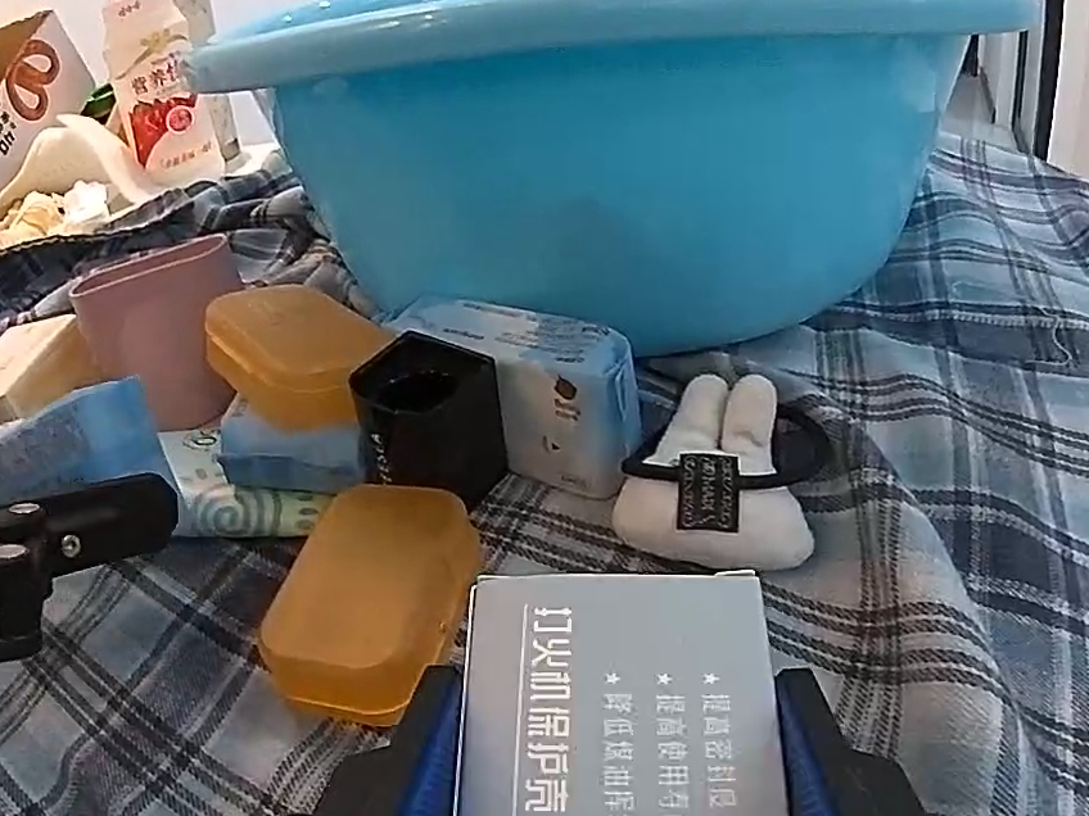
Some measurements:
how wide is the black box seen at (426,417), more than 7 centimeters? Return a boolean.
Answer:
false
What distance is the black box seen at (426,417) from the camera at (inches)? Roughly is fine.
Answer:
~7 inches
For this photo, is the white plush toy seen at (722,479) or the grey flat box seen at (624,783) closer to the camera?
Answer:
the grey flat box
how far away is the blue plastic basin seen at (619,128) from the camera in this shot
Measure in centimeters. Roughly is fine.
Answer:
~17 centimeters
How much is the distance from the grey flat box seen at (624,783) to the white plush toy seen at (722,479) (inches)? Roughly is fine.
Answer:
~4 inches
